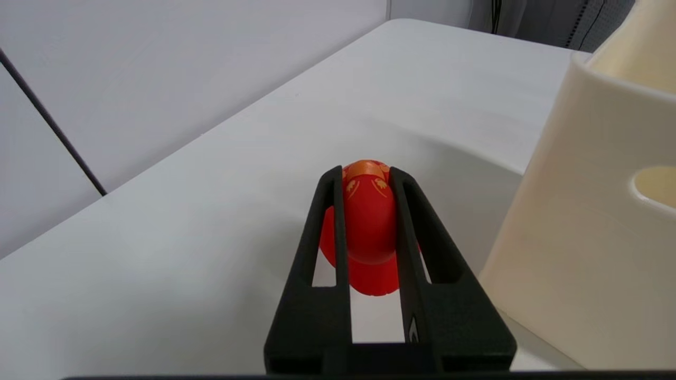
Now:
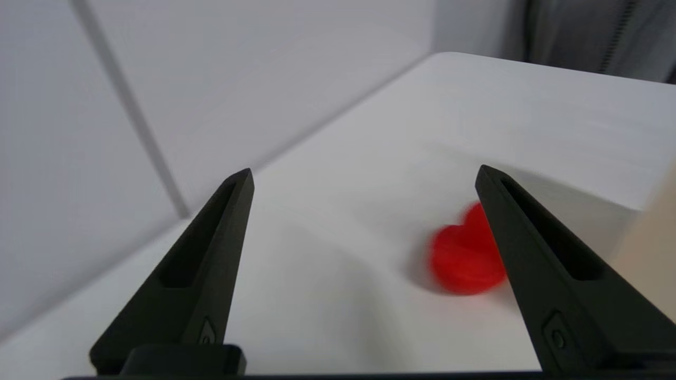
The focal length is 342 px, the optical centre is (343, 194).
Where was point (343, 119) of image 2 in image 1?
[285, 89]
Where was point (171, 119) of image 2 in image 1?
[77, 89]
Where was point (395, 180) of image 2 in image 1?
[329, 153]
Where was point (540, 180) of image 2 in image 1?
[471, 153]
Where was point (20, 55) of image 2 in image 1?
out of view
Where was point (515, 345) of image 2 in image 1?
hidden
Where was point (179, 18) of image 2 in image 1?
out of view
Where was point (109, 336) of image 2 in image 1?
on the gripper
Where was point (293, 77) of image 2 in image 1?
[224, 44]
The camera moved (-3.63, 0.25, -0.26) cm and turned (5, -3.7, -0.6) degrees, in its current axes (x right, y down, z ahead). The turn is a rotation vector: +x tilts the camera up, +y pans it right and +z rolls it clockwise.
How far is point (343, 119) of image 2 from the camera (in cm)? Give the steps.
In image 1: (285, 89)
Lens distortion: small
Corrected for the turn = (285, 89) rotated by (-5, 3.7, 0.6) degrees = (309, 121)
Disparity in x = 309 - 343 = -34 px
Pixels from centre = 309 - 343 = -34 px
Depth = (focal length · move right - pixels from centre · move ahead) / disparity = (342 · (-3.63) - (-34) · (-0.26)) / (-34) = (-1241.46 - 8.84) / (-34) = -1250.3 / (-34) = 36.8 cm
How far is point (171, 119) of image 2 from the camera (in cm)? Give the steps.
In image 1: (77, 89)
Lens distortion: small
Corrected for the turn = (77, 89) rotated by (-5, 3.7, 0.6) degrees = (117, 122)
Disparity in x = 117 - 171 = -54 px
Pixels from centre = 117 - 343 = -226 px
Depth = (focal length · move right - pixels from centre · move ahead) / disparity = (342 · (-3.63) - (-226) · (-0.26)) / (-54) = (-1241.46 - 58.76) / (-54) = -1300.22 / (-54) = 24.1 cm
